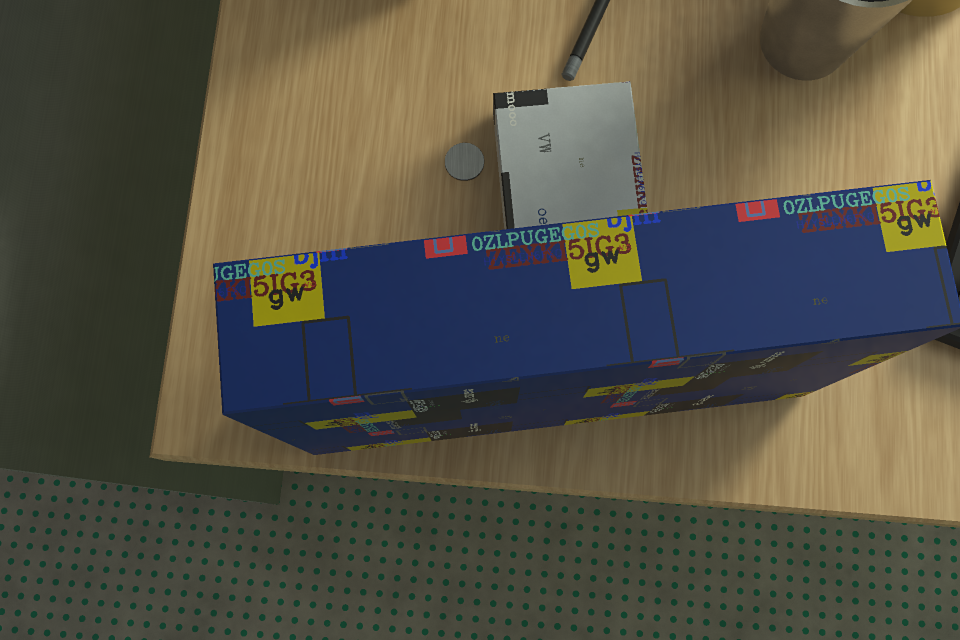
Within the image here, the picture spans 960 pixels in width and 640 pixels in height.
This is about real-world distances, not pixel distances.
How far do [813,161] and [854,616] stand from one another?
102.6 centimetres

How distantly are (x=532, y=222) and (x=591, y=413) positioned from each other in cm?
10.7

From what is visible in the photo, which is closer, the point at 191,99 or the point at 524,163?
the point at 524,163

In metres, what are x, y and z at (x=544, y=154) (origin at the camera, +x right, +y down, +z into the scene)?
(0.034, -0.088, 0.517)

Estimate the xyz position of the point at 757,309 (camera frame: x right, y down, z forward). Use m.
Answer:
(0.097, -0.004, 0.340)

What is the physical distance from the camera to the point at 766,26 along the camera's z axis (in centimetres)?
53.8

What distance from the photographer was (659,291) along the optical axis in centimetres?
34.1

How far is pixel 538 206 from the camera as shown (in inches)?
20.10

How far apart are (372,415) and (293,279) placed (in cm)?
6.9

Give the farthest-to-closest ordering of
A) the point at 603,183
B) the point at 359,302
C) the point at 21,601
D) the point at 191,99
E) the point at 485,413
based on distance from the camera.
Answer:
the point at 21,601 > the point at 191,99 > the point at 603,183 > the point at 485,413 > the point at 359,302

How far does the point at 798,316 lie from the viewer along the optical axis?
339 mm

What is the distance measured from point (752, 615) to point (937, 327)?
113.3 cm

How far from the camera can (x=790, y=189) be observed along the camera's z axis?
53.9 centimetres

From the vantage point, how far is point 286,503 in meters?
1.408

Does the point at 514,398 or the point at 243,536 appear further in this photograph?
the point at 243,536

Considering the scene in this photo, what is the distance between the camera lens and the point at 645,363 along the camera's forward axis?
33.7 centimetres

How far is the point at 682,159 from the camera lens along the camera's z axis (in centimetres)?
54.4

